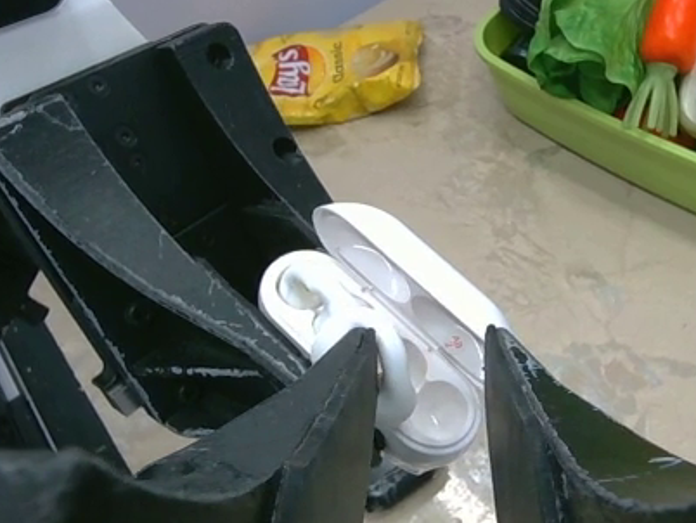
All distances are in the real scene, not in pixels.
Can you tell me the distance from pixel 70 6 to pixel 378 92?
490 millimetres

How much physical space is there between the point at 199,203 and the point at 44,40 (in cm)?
5.9

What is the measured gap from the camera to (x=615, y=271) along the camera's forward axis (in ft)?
1.66

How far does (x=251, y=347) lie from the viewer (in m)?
0.17

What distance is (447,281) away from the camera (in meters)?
0.16

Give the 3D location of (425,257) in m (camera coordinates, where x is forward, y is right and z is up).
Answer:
(0.160, 0.018, 0.001)

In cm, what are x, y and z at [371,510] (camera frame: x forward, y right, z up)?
(42.1, 1.5, -15.3)

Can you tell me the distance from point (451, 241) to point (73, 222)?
0.42m

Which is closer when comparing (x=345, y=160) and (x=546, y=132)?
(x=546, y=132)

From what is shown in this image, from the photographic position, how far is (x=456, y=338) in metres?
0.15

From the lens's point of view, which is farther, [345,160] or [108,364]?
[345,160]

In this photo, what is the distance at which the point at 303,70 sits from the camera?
2.436 ft

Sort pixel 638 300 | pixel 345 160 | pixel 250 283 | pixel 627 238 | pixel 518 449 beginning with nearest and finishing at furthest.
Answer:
pixel 518 449, pixel 250 283, pixel 638 300, pixel 627 238, pixel 345 160

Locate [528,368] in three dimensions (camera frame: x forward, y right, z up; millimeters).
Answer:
(112, 30, -18)

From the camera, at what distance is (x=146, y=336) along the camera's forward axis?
19.9 centimetres

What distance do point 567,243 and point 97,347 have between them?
418mm

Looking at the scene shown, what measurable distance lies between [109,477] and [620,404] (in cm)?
45.4

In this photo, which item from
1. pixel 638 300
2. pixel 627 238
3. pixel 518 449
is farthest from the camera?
pixel 627 238

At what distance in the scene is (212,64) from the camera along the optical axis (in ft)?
0.64

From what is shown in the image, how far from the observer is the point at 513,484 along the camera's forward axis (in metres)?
0.09

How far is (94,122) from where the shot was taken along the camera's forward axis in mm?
190

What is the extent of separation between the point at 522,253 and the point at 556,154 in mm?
119

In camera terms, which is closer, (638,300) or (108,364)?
(108,364)
